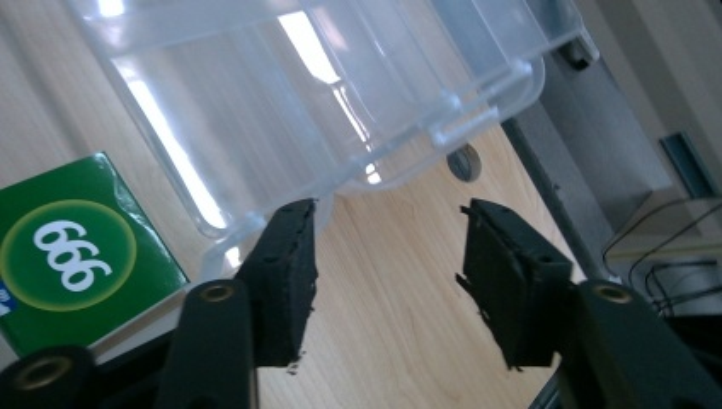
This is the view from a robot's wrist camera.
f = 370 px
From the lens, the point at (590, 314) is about 0.061 metres away.
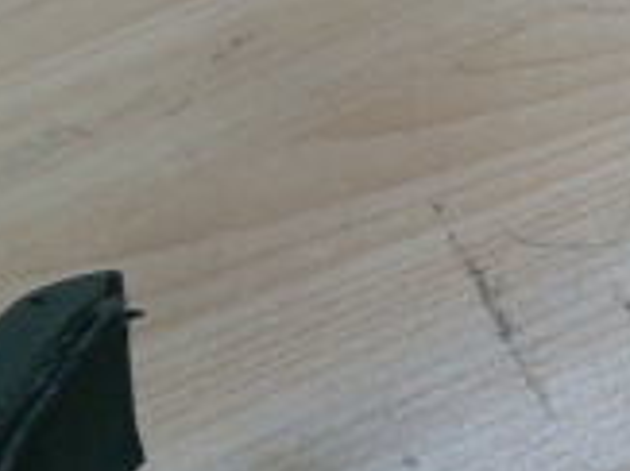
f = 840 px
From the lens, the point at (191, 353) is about 0.148 metres away.
